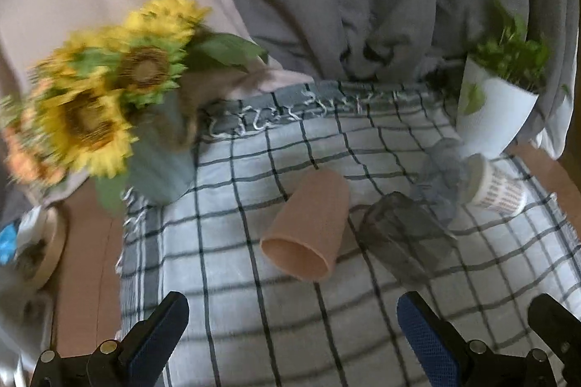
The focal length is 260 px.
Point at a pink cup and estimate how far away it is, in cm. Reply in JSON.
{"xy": [301, 241], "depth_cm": 21.4}
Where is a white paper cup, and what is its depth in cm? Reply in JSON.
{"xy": [492, 191], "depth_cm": 25.0}
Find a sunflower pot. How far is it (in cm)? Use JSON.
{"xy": [160, 166], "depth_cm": 28.5}
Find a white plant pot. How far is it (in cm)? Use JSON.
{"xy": [487, 127], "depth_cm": 30.9}
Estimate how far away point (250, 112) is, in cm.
40.7
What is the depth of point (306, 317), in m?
0.245
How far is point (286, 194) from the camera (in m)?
0.335
